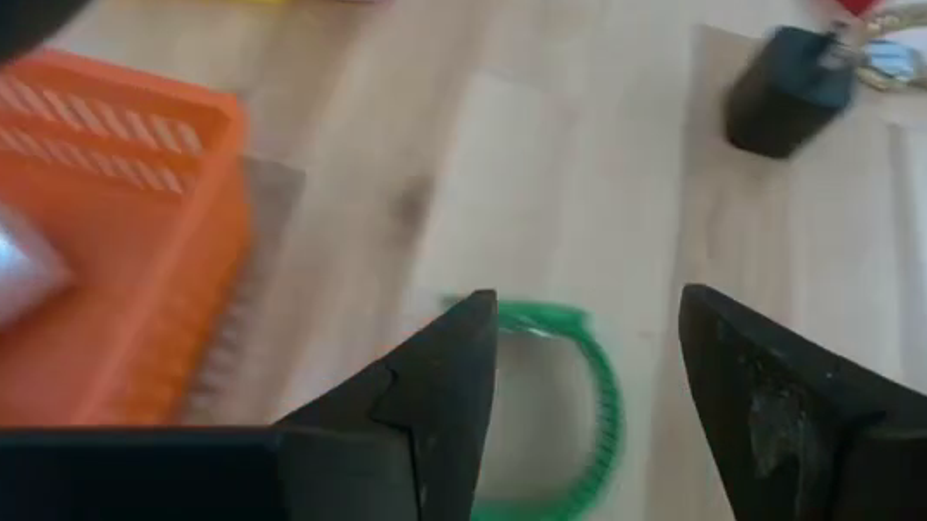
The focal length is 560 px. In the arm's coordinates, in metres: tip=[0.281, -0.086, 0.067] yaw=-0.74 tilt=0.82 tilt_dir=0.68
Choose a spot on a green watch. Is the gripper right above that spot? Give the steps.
Green watch: at (573, 392)
Going straight down, the gripper lands at: (538, 382)
Error right in the picture ≈ 0.011 m
Error up in the picture ≈ -0.003 m
Picture right, in the arm's axes = (cos(yaw), sin(yaw)) = (cos(-0.74), sin(-0.74)) = (0.738, -0.674)
Picture up, in the arm's axes = (-sin(yaw), cos(yaw)) = (0.674, 0.738)
Move = error right · picture right + error up · picture up = 0.011 · (0.738, -0.674) + (-0.003) · (0.674, 0.738) = (0.006, -0.010) m
New position = tip + move = (0.281, -0.086) + (0.006, -0.010) = (0.287, -0.096) m
Distance to move = √(0.006² + (-0.010)²) = 0.012 m
Lined up (within 0.02 m)? 0.012 < 0.02, so yes
